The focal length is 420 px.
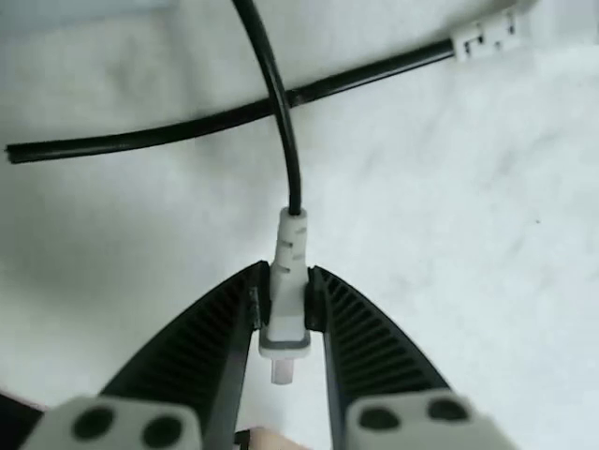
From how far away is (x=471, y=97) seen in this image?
12.9cm

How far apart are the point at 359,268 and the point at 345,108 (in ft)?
0.20

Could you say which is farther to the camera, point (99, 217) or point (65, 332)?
point (65, 332)

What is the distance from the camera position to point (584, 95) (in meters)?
0.13

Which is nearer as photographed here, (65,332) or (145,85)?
(145,85)

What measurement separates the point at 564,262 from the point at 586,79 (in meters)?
0.07

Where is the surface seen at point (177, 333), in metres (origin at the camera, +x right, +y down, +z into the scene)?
(-0.028, 0.027, 0.100)

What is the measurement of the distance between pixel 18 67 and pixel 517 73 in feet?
0.49

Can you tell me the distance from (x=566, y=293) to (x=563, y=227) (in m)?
0.03

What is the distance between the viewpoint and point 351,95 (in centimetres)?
13.0

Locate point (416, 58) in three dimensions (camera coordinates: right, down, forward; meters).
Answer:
(0.034, -0.045, 0.120)

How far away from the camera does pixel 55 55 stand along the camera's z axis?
0.13 m

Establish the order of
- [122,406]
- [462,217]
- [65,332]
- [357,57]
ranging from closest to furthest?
[122,406] → [357,57] → [462,217] → [65,332]

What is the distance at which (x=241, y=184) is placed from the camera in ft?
0.48

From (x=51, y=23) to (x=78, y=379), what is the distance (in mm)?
152

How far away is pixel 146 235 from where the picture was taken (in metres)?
0.16

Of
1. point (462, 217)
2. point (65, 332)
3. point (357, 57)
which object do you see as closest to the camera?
point (357, 57)

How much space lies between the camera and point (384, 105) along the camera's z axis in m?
0.13

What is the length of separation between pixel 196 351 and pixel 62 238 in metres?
0.09

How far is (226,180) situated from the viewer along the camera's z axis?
0.478ft

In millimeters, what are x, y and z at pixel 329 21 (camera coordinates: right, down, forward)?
(10, -55, 120)

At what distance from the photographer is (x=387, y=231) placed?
0.15 m

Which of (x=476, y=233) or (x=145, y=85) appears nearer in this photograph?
(x=145, y=85)
